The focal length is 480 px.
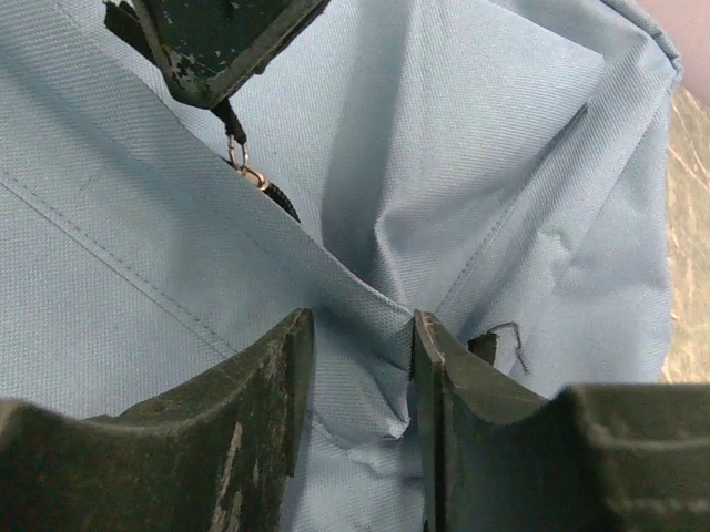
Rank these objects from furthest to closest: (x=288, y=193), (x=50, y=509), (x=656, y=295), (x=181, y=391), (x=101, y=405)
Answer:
(x=656, y=295) → (x=288, y=193) → (x=101, y=405) → (x=181, y=391) → (x=50, y=509)

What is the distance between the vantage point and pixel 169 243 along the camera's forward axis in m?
0.159

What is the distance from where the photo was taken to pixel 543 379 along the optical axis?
0.577 feet

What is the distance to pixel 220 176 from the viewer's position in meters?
0.147

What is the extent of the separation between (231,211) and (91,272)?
0.156 feet

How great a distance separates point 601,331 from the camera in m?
0.188

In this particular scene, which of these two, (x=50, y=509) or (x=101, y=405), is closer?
(x=50, y=509)

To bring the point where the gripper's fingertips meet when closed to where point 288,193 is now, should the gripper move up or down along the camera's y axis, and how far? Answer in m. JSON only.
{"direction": "up", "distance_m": 0.044}

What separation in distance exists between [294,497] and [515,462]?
0.121 metres

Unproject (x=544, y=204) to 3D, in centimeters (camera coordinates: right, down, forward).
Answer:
(7.3, -2.4, 18.2)

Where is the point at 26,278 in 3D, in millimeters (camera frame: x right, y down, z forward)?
(-100, 4, 151)

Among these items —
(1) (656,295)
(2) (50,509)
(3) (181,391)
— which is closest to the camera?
(2) (50,509)

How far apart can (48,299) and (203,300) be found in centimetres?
4.5

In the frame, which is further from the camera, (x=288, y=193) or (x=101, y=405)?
(x=288, y=193)

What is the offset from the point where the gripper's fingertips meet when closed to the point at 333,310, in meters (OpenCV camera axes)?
(-0.009, -0.003, 0.008)

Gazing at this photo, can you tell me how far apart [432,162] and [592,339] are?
0.319 feet

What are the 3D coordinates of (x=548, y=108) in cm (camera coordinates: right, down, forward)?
(7.4, -6.0, 17.9)

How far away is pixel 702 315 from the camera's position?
1.293 ft

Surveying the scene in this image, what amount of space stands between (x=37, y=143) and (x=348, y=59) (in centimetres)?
11.6

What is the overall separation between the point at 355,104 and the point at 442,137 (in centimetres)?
4.2

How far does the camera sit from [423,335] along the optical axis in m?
0.116

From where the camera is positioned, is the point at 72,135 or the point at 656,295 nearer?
the point at 72,135

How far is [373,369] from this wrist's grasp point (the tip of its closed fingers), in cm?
1.8

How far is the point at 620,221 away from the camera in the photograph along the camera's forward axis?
194 millimetres

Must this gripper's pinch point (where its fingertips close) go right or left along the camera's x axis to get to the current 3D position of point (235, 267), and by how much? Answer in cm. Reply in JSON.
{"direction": "left", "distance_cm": 4.1}

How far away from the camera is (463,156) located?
0.167 m

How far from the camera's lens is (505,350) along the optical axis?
0.538ft
